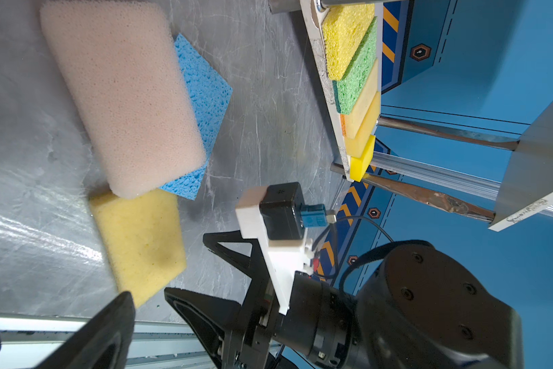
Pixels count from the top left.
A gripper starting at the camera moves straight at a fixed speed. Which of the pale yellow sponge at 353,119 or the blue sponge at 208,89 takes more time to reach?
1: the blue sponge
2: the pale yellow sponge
2
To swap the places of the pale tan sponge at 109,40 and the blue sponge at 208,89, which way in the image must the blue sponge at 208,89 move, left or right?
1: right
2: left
2
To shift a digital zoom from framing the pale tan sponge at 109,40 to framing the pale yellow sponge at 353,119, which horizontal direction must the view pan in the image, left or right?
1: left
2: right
2
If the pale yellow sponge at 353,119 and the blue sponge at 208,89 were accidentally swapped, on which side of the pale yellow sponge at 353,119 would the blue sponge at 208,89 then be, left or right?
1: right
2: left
1
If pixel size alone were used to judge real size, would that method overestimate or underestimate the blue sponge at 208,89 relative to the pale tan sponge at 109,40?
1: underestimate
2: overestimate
1
